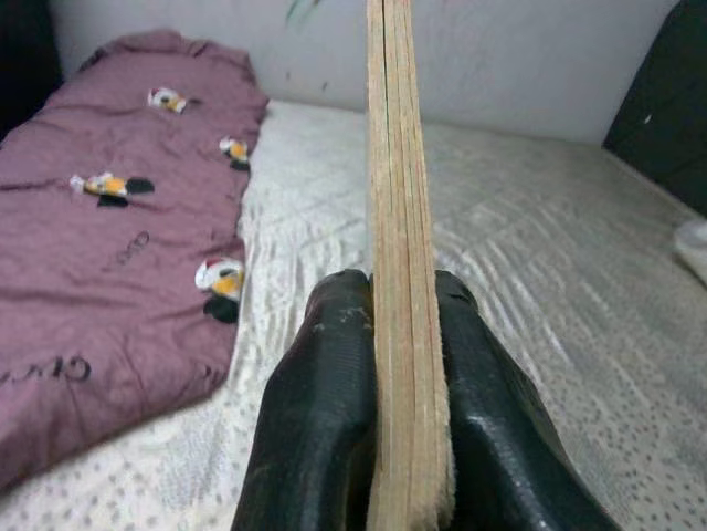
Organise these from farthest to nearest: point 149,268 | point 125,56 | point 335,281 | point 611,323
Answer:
1. point 125,56
2. point 611,323
3. point 149,268
4. point 335,281

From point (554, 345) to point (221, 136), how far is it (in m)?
0.816

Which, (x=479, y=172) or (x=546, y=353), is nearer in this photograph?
(x=546, y=353)

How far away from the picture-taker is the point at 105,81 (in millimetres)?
1125

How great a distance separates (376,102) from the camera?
9.6cm

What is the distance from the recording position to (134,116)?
104.9 cm

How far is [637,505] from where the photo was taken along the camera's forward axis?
1.611 feet

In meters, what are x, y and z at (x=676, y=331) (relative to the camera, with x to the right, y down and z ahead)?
(0.558, 0.118, 0.773)

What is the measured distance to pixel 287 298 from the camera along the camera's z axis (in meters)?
0.676

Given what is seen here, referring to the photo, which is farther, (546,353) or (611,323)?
(611,323)

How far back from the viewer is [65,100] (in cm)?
105.1

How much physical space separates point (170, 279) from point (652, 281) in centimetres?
90.0

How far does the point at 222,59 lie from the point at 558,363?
3.923ft

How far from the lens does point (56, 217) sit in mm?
720

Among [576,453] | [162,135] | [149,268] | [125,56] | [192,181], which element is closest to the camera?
[576,453]

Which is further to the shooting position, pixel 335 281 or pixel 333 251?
pixel 333 251

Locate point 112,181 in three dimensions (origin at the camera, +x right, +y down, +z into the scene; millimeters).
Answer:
(-443, -148, 818)

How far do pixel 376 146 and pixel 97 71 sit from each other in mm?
1344

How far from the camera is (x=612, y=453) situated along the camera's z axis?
54.2cm

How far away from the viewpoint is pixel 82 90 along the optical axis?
108.6 cm

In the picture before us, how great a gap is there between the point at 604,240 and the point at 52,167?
1148mm

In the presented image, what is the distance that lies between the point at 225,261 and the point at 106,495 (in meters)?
0.354

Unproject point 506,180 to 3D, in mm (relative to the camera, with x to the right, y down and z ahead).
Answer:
(410, -222, 1211)
